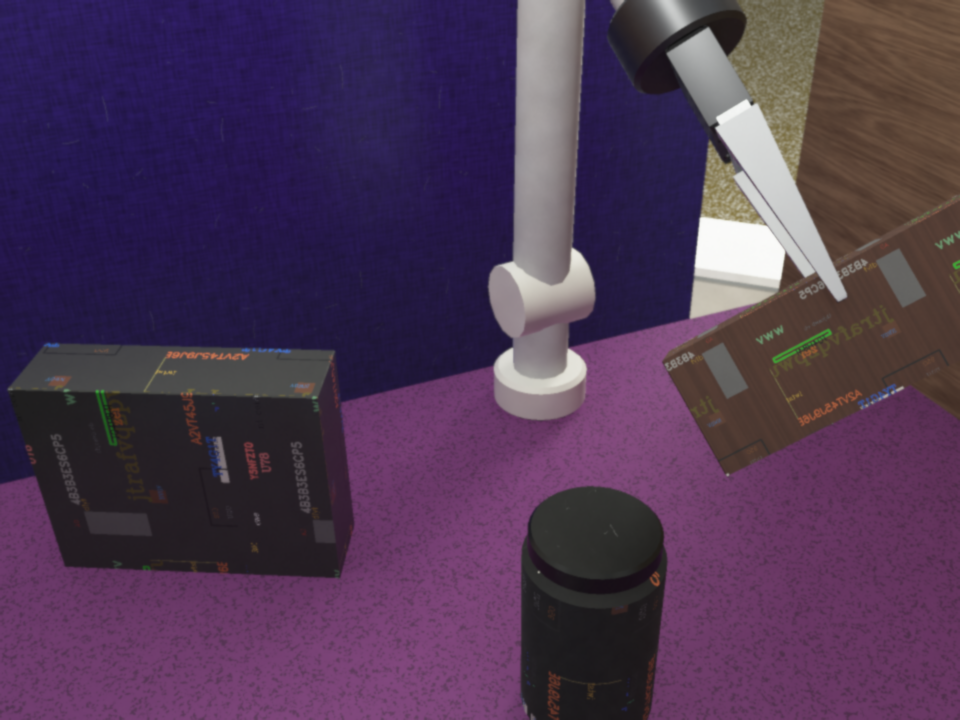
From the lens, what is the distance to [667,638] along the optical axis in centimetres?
67.5

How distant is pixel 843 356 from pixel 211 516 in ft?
1.414

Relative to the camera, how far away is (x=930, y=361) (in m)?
0.511

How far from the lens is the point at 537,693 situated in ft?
1.948

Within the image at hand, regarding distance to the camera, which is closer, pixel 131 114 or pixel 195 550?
pixel 195 550

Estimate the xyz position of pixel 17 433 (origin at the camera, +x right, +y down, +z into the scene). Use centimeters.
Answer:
(-46.6, 7.4, 101.9)

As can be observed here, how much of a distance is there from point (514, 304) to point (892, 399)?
357 mm

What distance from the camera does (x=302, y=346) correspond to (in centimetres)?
109.6

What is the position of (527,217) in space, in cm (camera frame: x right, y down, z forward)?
(3.8, -11.2, 79.8)

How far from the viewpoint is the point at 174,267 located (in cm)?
99.6

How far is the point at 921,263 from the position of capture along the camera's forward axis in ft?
1.665

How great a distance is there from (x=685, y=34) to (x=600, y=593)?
309mm

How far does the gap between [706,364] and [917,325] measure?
10.6cm

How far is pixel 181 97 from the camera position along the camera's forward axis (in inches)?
36.14

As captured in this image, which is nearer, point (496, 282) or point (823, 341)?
point (823, 341)

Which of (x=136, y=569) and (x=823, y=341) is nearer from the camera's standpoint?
(x=823, y=341)

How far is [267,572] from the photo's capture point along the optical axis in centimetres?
72.9
